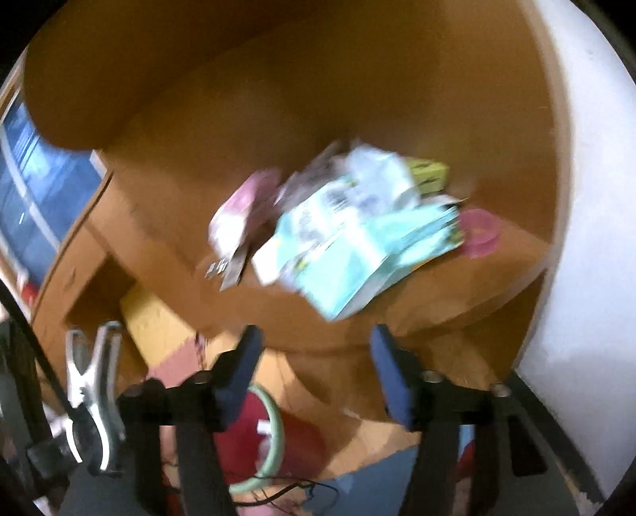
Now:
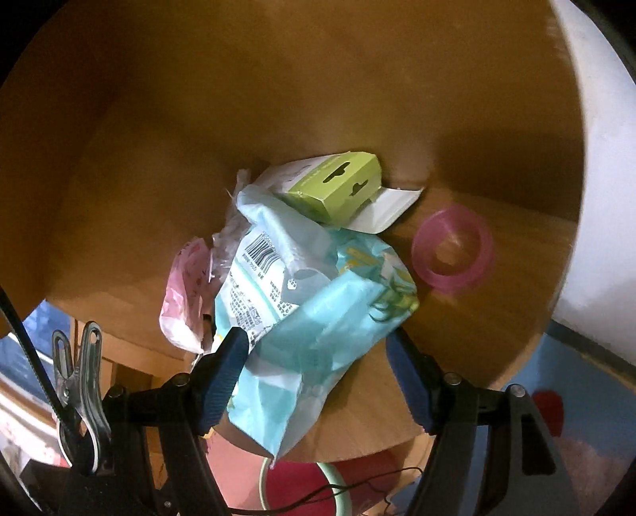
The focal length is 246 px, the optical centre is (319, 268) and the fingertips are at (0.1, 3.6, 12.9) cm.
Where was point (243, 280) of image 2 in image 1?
[316, 210]
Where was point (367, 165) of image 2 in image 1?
[442, 170]
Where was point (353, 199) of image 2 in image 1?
[422, 187]
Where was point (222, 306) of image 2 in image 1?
[289, 222]
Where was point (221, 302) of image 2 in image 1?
[288, 218]
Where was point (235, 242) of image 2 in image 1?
[314, 185]
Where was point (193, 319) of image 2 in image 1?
[248, 222]
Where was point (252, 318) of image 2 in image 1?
[314, 237]
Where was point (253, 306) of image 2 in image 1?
[318, 229]
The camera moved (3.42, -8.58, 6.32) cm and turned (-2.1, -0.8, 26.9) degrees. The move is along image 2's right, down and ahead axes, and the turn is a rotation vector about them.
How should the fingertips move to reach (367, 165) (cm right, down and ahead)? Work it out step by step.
In image 1: (442, 170)
Lens distortion: too large to triangulate
Depth: about 14.8 cm
Right of the camera: about 3.1 cm
Down from the camera: about -6.7 cm
Offset = (right, down, depth) - fingertips = (3.1, -6.7, 14.8) - (0.1, 3.6, 12.9) = (3.0, -10.3, 1.9) cm
Between the fingers? no
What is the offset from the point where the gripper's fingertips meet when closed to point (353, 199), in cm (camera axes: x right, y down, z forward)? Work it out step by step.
In image 1: (422, 187)
Lens distortion: too large to triangulate
Depth: about 16.1 cm
Right of the camera: about 2.3 cm
Down from the camera: about -4.7 cm
Offset = (right, down, depth) - fingertips = (2.3, -4.7, 16.1) - (0.1, 3.6, 12.9) = (2.2, -8.3, 3.2) cm
Between the fingers? no
